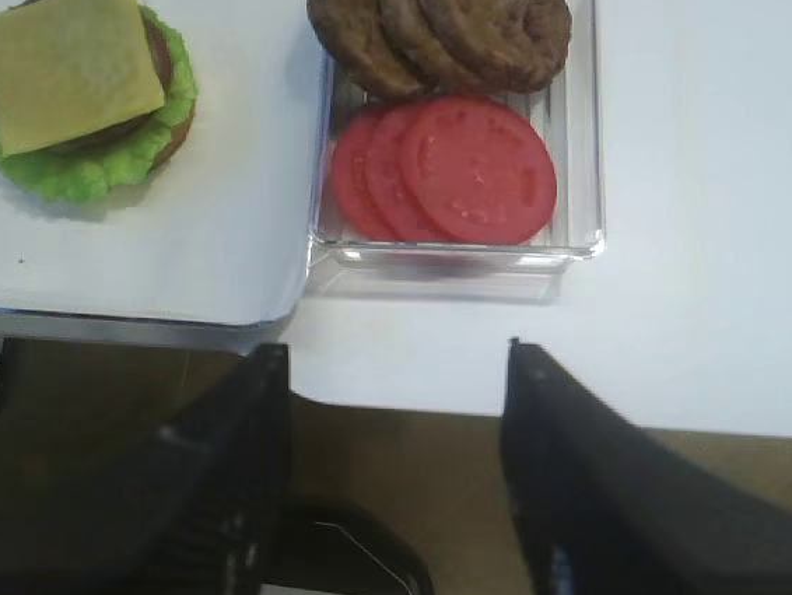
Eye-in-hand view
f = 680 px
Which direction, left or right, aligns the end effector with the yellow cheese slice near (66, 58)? left
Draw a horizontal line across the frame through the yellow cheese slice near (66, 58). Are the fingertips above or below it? below
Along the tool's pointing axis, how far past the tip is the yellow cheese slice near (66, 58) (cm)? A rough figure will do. 25 cm
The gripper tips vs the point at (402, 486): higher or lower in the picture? higher
